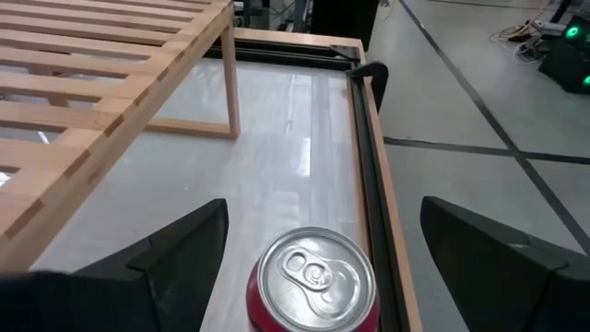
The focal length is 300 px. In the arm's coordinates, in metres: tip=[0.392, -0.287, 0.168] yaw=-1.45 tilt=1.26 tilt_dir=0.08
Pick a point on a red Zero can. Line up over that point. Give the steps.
Red Zero can: at (312, 289)
Spot straight below the gripper: (304, 288)
Gap right in the picture ≈ 0.004 m
Gap up in the picture ≈ 0.000 m
Picture right, in the arm's axes = (cos(yaw), sin(yaw)) = (cos(-1.45), sin(-1.45)) = (0.121, -0.993)
Picture up, in the arm's axes = (-sin(yaw), cos(yaw)) = (0.993, 0.121)
Move = gap right × picture right + gap up × picture up = 0.004 × (0.121, -0.993) + 0.000 × (0.993, 0.121) = (0.000, -0.004) m
New position = tip + move = (0.392, -0.287) + (0.000, -0.004) = (0.392, -0.291) m
Length of the move = √(0.000² + (-0.004)²) = 0.004 m
Already lined up (within 0.02 m)? 0.004 < 0.02, so yes
